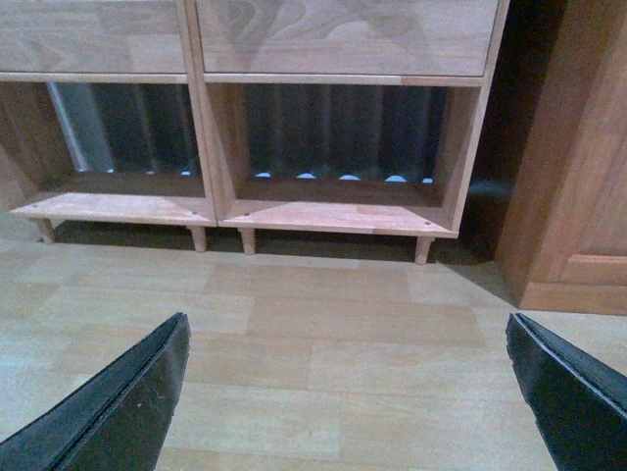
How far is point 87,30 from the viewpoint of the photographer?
30.57 inches

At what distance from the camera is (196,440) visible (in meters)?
0.620

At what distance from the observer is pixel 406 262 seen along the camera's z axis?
101.6 centimetres

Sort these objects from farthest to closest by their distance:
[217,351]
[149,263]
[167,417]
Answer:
[149,263], [217,351], [167,417]

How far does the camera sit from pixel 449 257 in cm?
103.1

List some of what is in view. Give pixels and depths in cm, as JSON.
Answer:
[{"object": "darker wooden cabinet", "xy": [578, 196], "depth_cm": 74.8}]

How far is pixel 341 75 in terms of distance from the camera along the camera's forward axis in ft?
2.532

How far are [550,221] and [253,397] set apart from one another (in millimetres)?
669

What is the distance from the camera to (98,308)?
874mm

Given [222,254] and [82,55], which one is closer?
[82,55]

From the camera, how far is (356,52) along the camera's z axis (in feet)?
2.450

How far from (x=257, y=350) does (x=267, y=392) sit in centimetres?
10.1

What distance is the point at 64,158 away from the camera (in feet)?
3.950

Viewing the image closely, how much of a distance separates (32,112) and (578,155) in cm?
133.3

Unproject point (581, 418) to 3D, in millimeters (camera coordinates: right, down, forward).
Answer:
(53, 35, 77)

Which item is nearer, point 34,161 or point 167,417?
point 167,417

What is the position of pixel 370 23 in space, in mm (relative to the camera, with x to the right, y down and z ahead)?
(106, -401, 717)

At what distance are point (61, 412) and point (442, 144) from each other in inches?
41.96
